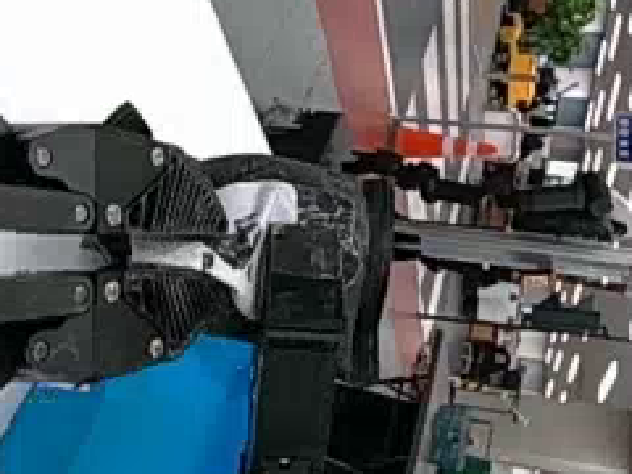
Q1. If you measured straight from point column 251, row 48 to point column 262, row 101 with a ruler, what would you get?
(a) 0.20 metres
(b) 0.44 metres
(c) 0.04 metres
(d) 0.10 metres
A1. (a) 0.20 metres

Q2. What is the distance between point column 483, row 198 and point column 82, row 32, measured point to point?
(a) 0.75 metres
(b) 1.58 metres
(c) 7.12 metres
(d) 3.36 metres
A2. (b) 1.58 metres

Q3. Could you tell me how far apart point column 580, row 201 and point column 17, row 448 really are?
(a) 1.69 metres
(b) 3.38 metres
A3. (a) 1.69 metres

